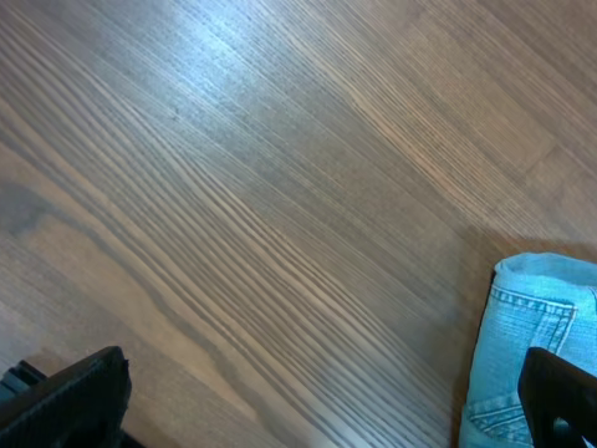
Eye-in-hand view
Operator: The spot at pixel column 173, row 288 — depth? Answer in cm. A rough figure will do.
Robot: 36
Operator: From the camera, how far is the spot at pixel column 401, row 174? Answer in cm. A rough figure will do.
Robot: 35
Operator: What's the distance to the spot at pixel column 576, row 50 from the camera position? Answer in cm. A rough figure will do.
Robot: 33
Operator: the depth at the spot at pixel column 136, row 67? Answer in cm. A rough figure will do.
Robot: 34
